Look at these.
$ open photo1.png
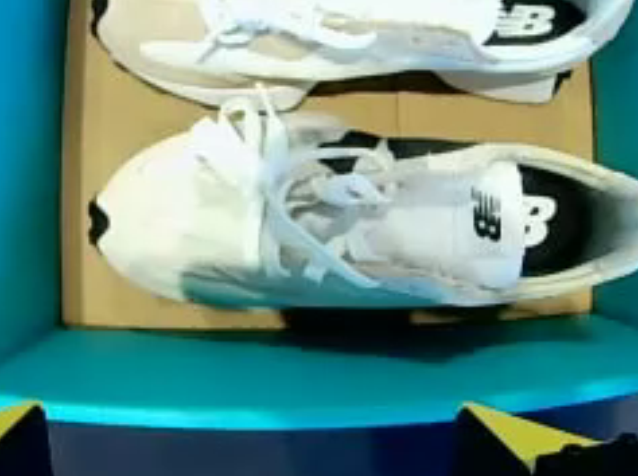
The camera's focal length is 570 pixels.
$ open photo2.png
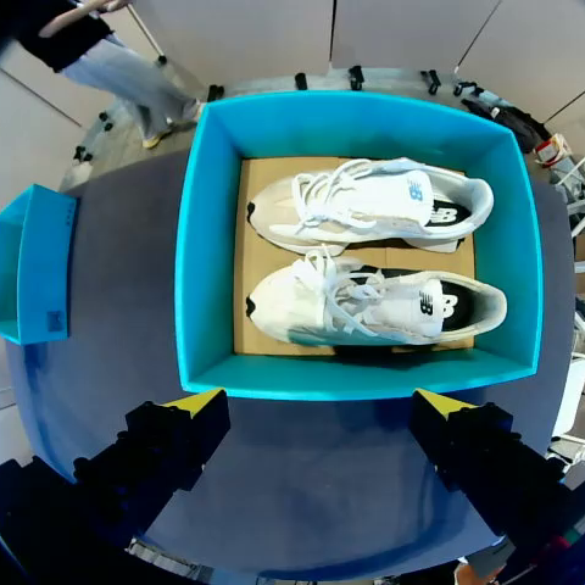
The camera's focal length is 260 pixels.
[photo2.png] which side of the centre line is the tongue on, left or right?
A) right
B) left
A
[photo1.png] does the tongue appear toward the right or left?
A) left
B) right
B
